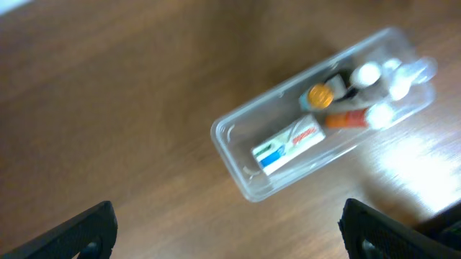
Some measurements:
Question: Quick one: lateral offset from the jaws to the container at x=247, y=126? Roughly is fine. Tell me briefly.
Answer: Approximately 3 cm to the right.

Question: How far forward of the tool tip is the container at x=247, y=126, along the tool axis? Roughly is fine. Tell me briefly.
Answer: Approx. 32 cm.

